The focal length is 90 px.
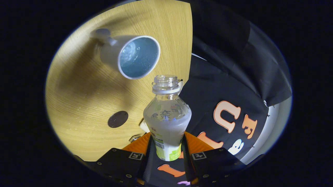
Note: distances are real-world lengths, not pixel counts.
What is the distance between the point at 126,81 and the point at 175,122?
0.678ft

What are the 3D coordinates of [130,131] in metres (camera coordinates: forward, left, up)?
(0.476, 0.248, -0.258)

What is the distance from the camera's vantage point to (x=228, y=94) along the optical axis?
782 millimetres

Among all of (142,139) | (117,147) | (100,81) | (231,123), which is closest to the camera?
(142,139)

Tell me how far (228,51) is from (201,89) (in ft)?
2.117

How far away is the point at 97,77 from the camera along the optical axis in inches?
5.19

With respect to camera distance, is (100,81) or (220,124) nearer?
(100,81)

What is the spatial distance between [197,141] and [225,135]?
0.774 meters

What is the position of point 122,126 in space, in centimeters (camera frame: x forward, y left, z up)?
(34.8, 22.8, -16.5)

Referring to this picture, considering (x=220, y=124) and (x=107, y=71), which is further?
(x=220, y=124)

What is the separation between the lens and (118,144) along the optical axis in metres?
0.420

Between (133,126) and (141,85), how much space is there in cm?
32.8

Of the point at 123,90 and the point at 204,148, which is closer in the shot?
the point at 204,148

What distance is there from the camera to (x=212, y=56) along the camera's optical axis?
2.690 feet

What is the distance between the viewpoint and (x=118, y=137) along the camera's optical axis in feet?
1.248

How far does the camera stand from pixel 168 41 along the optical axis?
0.777 feet

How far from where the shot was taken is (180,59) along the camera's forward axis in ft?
1.341

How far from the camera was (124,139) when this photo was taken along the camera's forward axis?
471 millimetres

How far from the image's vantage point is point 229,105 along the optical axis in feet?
2.386

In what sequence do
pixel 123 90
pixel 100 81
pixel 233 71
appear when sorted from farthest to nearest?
1. pixel 233 71
2. pixel 123 90
3. pixel 100 81

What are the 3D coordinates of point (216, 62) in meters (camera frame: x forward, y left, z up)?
(0.863, -0.584, 0.488)

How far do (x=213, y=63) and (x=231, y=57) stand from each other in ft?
0.868

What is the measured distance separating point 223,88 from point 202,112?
42.6 cm
